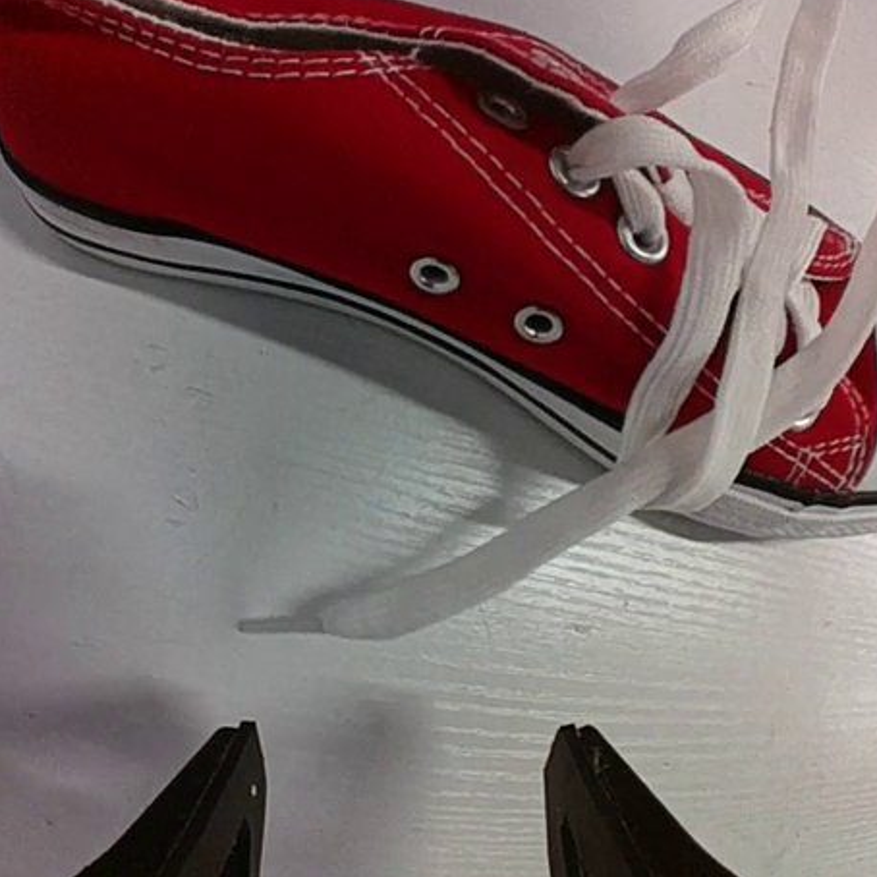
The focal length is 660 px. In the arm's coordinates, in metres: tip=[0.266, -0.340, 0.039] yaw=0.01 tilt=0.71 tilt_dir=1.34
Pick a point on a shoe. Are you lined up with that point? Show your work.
Shoe: pixel (416, 170)
Where the gripper would land, going straight down: (382, 710)
Error right in the image: about -0.004 m
Error up in the image: about 0.085 m
Image right, in the arm's axes = (cos(yaw), sin(yaw)) = (cos(0.01), sin(0.01)) = (1.000, 0.010)
Image up, in the arm's axes = (-sin(yaw), cos(yaw)) = (-0.010, 1.000)
Move = error right * image right + error up * image up = -0.004 * (1.000, 0.010) + 0.085 * (-0.010, 1.000) = (-0.005, 0.085) m
Target = tip + move = (0.266, -0.340) + (-0.005, 0.085) = (0.261, -0.255) m
Length of the move = sqrt((-0.005)^2 + 0.085^2) = 0.085 m
Lined up (within 0.02 m)? 0.085 >= 0.02, so no
